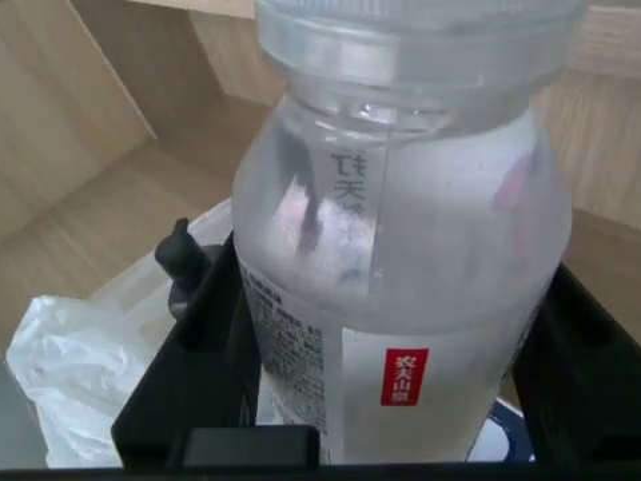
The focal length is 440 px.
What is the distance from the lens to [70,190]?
67.1 cm

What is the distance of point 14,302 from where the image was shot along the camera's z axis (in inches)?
21.31

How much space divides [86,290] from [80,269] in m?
0.045

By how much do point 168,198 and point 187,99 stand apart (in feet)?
0.673

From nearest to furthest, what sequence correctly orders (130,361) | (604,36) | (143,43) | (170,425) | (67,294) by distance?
1. (170,425)
2. (604,36)
3. (130,361)
4. (67,294)
5. (143,43)

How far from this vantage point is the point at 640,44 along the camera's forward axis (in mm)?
157

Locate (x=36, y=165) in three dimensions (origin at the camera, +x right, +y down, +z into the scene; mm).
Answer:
(-404, -108, 627)

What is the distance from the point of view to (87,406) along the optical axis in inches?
11.24

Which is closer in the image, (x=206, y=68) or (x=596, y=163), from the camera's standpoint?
(x=596, y=163)

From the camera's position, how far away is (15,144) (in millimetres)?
600

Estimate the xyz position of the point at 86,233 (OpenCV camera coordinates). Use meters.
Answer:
(-0.320, -0.010, 0.602)

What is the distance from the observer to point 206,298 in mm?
90

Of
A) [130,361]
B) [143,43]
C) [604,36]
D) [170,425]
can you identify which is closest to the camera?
[170,425]

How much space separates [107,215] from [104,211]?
14 millimetres

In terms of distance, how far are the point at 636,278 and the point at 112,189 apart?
0.667 m

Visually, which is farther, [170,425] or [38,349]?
[38,349]

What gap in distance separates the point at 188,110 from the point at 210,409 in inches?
28.91

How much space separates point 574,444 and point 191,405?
6.3 cm

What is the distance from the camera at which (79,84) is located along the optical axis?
62.1 cm

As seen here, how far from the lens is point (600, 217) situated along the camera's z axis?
413 millimetres

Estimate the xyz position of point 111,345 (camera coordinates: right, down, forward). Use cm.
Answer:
(-14.2, 7.1, 29.8)

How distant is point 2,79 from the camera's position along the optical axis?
56.3 centimetres

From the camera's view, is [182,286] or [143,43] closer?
[182,286]
